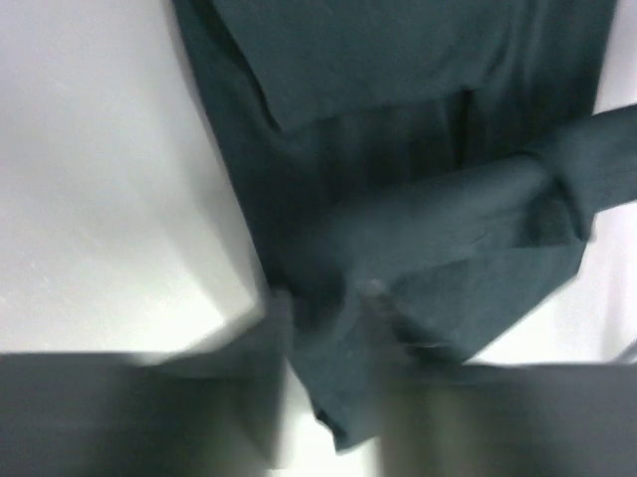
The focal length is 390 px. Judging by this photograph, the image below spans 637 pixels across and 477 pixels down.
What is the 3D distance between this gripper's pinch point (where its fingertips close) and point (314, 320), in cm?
2.5

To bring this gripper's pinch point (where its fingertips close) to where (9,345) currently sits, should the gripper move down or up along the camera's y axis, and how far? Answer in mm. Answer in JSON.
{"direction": "down", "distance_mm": 24}

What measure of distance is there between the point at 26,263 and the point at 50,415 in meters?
0.144

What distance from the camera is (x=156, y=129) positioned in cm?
15.3

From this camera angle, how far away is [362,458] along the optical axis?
0.958 feet

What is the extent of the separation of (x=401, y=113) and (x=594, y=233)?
9.83 inches

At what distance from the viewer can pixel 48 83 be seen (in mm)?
132

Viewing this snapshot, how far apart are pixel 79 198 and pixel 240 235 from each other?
0.220 feet

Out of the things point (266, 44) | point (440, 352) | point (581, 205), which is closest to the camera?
point (440, 352)

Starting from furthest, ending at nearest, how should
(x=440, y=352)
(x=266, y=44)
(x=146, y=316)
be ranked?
1. (x=146, y=316)
2. (x=266, y=44)
3. (x=440, y=352)

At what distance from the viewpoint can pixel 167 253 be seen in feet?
0.564

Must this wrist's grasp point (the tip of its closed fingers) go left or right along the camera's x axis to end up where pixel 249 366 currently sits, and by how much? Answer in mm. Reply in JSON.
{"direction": "left", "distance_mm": 20}

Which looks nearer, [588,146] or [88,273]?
[88,273]

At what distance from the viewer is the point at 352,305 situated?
6.66 inches

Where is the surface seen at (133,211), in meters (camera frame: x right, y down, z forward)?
(-0.078, -0.012, 0.159)

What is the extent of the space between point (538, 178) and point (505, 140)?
1.77 inches

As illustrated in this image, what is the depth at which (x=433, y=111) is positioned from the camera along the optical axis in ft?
0.652

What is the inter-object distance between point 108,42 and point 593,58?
27.5cm

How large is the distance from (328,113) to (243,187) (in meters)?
0.050

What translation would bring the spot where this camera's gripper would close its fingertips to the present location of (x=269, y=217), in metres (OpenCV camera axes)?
(-0.026, -0.029, 0.030)

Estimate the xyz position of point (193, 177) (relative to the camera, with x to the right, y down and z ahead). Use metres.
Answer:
(-0.055, -0.026, 0.165)

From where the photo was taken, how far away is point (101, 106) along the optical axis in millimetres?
142

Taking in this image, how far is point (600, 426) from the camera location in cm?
3.2

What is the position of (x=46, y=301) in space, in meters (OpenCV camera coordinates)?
(-0.113, 0.025, 0.156)

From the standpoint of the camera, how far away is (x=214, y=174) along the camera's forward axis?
0.555ft

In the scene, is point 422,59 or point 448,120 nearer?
point 422,59

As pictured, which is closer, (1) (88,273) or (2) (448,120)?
(1) (88,273)
